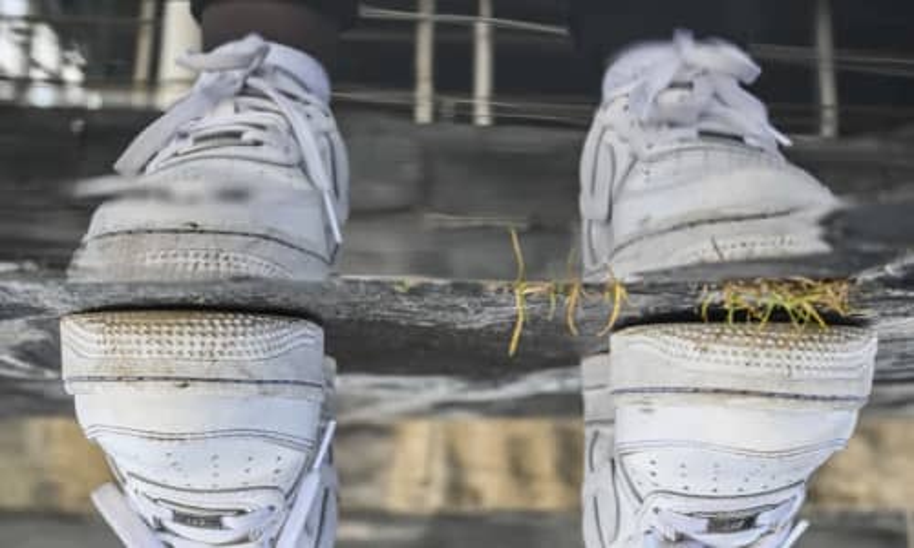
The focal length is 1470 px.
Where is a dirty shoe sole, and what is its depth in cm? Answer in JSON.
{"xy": [743, 364], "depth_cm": 56.6}
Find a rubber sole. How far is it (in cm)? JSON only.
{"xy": [192, 353], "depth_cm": 56.1}
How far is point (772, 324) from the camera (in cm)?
57.4
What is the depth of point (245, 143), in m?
0.606
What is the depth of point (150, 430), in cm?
56.3
